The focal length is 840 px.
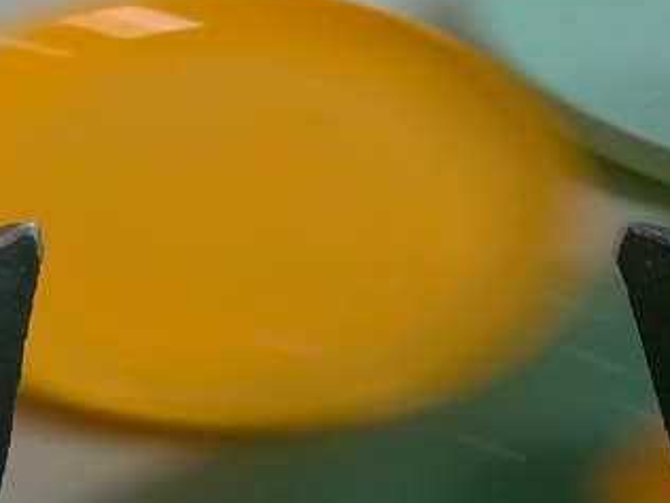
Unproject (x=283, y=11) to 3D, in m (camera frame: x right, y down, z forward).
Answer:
(-0.020, -0.092, 0.315)

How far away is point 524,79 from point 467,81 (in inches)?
0.75

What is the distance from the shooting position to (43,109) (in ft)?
0.891

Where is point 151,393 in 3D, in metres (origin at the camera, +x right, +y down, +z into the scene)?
(-0.042, 0.033, 0.193)

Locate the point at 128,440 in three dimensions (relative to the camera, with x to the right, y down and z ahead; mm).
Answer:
(-47, 43, 190)

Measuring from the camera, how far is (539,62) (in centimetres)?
32.3

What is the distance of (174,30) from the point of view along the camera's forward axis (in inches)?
12.04

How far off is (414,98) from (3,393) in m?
0.227

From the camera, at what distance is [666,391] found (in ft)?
0.319

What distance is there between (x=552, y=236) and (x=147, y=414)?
11.8 centimetres

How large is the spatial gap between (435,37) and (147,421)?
0.177 metres

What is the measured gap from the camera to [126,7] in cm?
29.6

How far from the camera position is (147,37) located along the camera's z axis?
30.1 cm

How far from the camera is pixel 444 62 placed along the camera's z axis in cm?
29.8

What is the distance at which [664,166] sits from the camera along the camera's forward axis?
26.6cm

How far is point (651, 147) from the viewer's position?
0.863 ft
